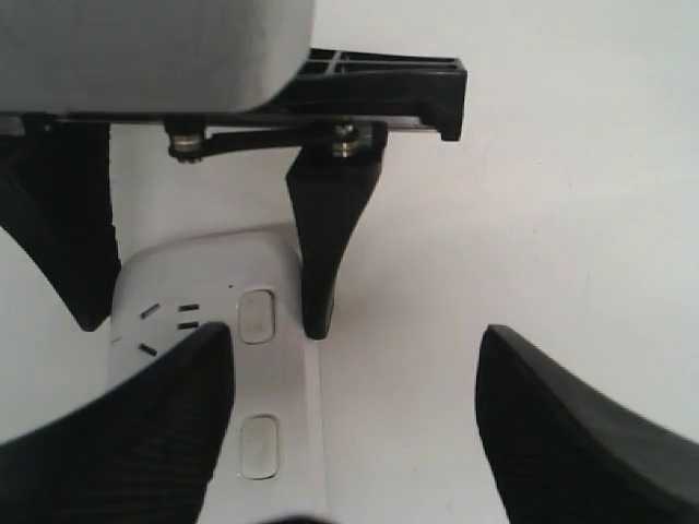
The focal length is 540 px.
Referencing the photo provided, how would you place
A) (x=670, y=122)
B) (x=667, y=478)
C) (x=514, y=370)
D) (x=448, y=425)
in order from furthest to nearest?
1. (x=670, y=122)
2. (x=448, y=425)
3. (x=514, y=370)
4. (x=667, y=478)

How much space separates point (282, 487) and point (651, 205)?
171 millimetres

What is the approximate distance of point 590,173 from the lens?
21.9 centimetres

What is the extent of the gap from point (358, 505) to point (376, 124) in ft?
0.431

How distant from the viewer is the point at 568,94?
0.758 feet

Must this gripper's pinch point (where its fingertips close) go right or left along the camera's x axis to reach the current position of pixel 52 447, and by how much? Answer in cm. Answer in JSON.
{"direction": "left", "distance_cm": 3.8}

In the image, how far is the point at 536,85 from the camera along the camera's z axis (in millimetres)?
234

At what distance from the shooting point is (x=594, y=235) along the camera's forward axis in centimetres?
21.0

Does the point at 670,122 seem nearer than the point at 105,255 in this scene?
No

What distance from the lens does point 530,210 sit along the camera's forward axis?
217mm

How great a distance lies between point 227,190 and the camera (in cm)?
23.8

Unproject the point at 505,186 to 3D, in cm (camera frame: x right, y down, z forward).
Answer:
(6.5, -2.3, 22.2)

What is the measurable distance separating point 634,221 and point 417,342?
3.77 inches

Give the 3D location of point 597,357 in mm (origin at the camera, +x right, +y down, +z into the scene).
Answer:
(90, 42, 195)

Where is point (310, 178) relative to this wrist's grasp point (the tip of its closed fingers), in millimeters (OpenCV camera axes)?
(-11, -50, 25)

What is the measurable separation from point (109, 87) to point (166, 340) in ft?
0.428

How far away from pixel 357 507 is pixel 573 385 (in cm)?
12.7

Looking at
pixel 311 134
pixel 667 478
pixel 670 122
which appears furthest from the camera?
pixel 670 122

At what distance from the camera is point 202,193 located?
0.239 meters

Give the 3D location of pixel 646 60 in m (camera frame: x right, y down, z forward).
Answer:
(0.127, -0.076, 0.230)

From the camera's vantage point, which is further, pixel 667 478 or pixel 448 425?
pixel 448 425

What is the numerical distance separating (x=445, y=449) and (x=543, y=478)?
112 millimetres

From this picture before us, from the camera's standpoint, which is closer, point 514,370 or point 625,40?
point 514,370

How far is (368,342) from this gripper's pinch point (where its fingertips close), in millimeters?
89

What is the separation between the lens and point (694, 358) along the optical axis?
0.625 feet

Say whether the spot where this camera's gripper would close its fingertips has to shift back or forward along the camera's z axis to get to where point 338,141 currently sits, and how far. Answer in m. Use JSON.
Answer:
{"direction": "forward", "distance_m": 0.028}

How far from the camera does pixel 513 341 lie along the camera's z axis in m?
0.108
